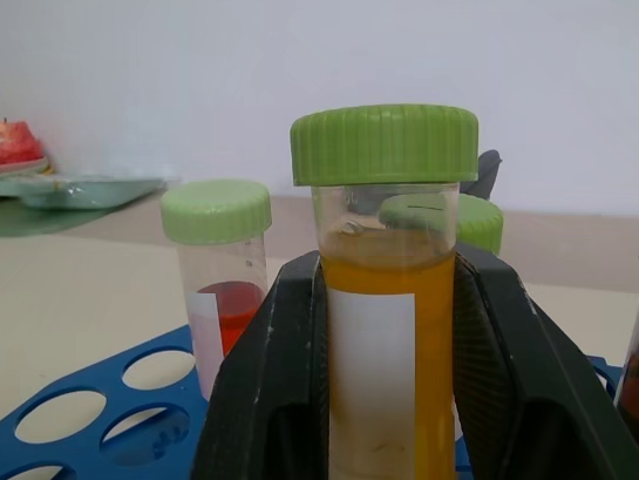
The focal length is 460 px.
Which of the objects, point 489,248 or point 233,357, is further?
point 489,248

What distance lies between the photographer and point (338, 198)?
7.5 cm

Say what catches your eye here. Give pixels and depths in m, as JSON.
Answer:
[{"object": "yellow-orange tube", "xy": [391, 340], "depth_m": 0.075}]

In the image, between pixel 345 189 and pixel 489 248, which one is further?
pixel 489 248

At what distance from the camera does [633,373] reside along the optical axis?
5.21 inches

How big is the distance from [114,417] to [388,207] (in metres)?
0.128

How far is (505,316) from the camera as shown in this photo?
2.59 inches

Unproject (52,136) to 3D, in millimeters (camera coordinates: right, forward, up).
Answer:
(-374, 652, 145)

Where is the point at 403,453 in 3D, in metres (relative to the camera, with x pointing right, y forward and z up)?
(0.015, 0.080, -0.037)

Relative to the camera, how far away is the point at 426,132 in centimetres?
6.8

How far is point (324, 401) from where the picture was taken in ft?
0.220

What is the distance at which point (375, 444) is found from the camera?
0.080 m

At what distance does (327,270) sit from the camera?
81 mm

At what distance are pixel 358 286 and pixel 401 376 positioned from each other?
1.6 cm

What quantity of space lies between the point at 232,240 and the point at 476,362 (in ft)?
0.290

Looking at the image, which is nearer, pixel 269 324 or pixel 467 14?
pixel 269 324

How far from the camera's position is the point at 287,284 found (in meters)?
0.078

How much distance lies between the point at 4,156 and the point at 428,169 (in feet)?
2.375
